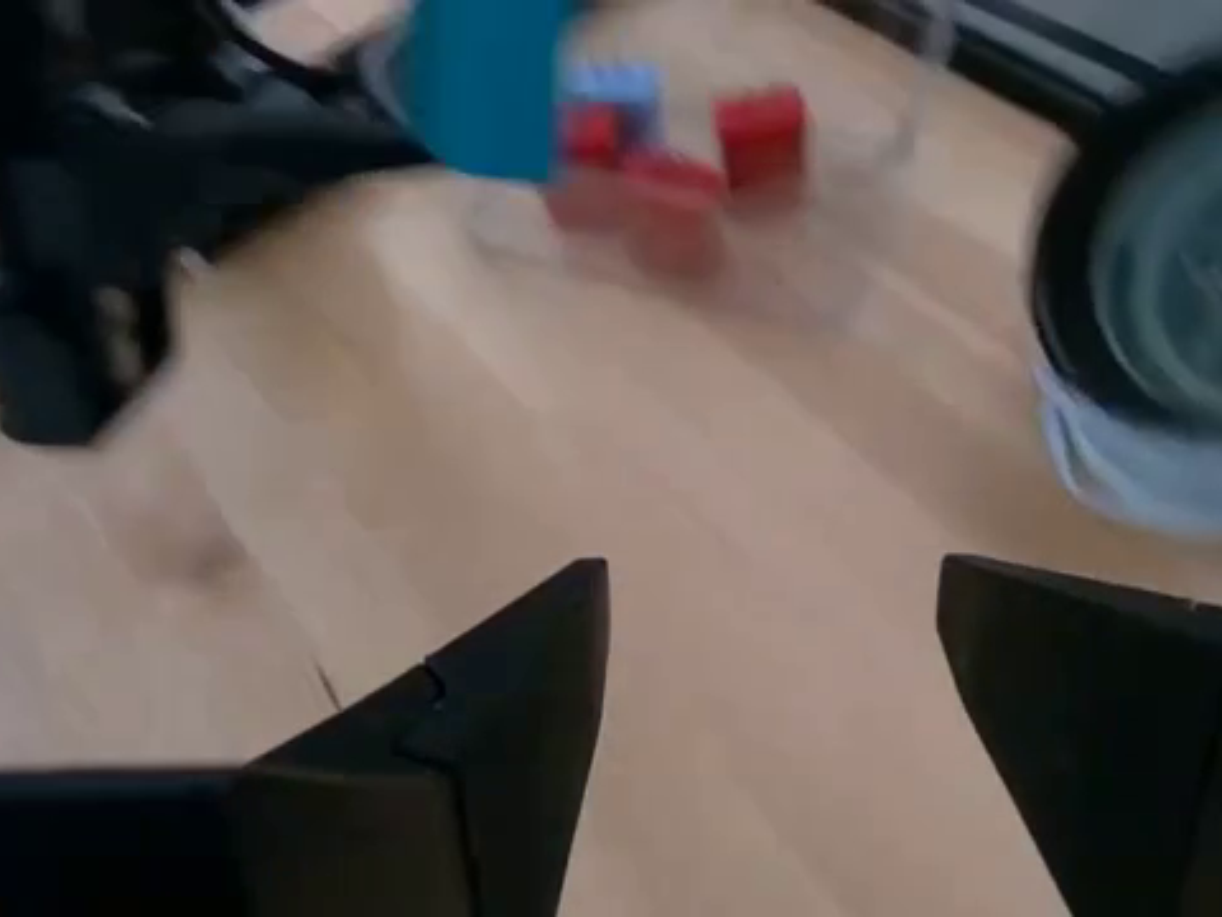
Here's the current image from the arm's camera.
Would the red blocks go between two walls 0.02 metres apart? Return a boolean. False
Between the teal block and the red blocks, which is further from where the shot was taken? The red blocks
how far is the teal block seen at x=487, y=85 from the red blocks seen at x=762, y=133 in real life
Answer in meters. A rough figure will do. 0.30 metres
